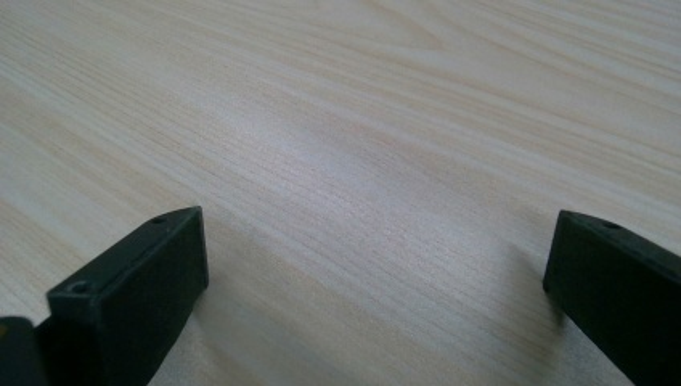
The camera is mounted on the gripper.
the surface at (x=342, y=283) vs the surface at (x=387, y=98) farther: The surface at (x=387, y=98).
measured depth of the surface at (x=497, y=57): 0.14 metres.
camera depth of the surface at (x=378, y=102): 0.13 metres.
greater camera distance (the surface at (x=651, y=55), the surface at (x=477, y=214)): The surface at (x=651, y=55).
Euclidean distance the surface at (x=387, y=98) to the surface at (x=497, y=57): 0.05 metres.
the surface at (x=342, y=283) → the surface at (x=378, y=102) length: 0.07 metres.
